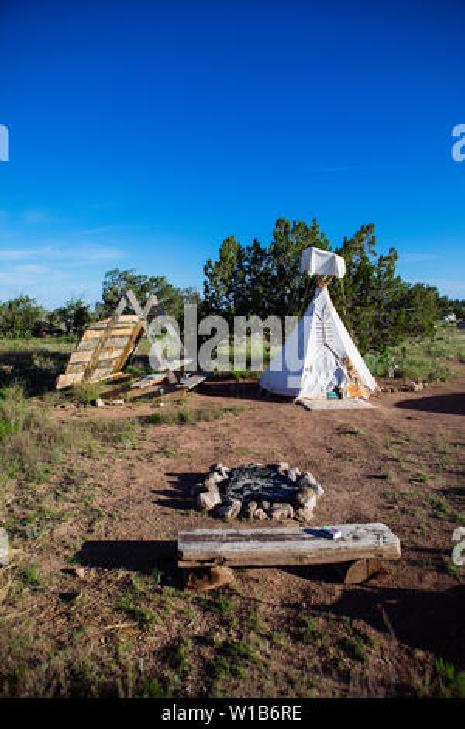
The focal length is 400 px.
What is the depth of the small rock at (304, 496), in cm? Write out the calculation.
Edge pixels: (306, 486), (306, 509)
Actual size ≈ 23.9 cm
Size in the image = 509 − 486 = 23 px
Distance = focal length × actual size ÷ size in the image = 400 × 23.9 ÷ 23 = 415.7 cm
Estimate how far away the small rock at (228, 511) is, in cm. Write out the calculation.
Edge pixels: (217, 509), (241, 509)
Actual size ≈ 24.8 cm
Size in the image = 241 − 217 = 24 px
Distance = focal length × actual size ÷ size in the image = 400 × 24.8 ÷ 24 = 413.3 cm
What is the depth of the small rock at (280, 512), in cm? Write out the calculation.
Edge pixels: (270, 512), (294, 512)
Actual size ≈ 24.5 cm
Size in the image = 294 − 270 = 24 px
Distance = focal length × actual size ÷ size in the image = 400 × 24.5 ÷ 24 = 408.3 cm
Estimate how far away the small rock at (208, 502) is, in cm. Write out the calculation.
Edge pixels: (195, 501), (221, 501)
Actual size ≈ 27.5 cm
Size in the image = 221 − 195 = 26 px
Distance = focal length × actual size ÷ size in the image = 400 × 27.5 ÷ 26 = 423.1 cm
